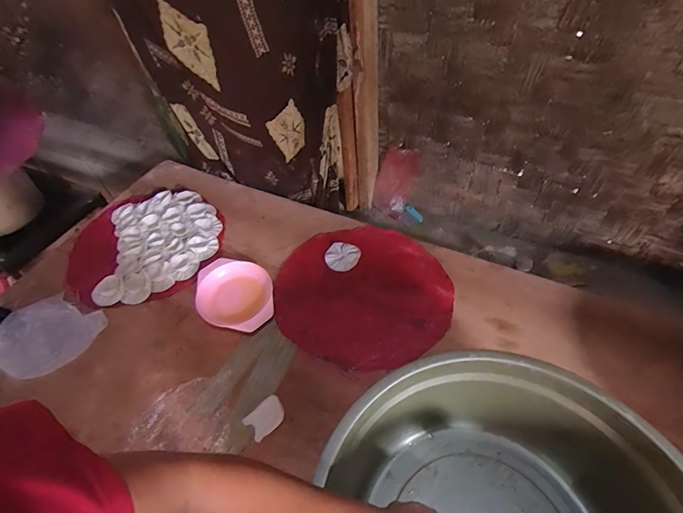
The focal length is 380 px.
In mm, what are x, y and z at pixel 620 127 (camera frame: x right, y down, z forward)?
(489, -225, 662)

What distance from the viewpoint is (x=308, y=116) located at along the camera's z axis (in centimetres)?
77.0

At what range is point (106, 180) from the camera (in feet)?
4.784

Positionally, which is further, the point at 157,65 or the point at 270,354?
the point at 157,65

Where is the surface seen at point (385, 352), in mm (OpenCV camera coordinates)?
(80, 173, 684)

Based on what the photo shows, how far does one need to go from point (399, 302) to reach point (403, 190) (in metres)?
0.360

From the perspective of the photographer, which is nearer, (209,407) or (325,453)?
(325,453)

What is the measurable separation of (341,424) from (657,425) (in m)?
0.506

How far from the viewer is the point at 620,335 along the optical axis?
0.687 m

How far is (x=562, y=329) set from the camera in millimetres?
702

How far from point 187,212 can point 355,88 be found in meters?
0.492

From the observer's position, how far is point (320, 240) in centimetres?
85.6

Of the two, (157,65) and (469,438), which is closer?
(469,438)

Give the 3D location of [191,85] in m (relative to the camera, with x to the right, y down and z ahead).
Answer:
(-0.340, -0.386, 0.855)

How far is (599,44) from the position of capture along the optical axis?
23.02 inches

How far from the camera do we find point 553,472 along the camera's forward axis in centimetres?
54.0

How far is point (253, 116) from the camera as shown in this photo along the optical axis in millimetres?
849

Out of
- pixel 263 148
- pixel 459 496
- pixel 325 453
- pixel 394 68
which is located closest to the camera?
pixel 325 453

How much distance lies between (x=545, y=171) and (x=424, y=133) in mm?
268

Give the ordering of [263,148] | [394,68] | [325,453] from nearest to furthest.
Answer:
[325,453] → [394,68] → [263,148]

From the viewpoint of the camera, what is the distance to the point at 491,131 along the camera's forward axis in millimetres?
779

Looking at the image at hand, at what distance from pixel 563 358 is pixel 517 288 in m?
0.145

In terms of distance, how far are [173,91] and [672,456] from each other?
1067mm
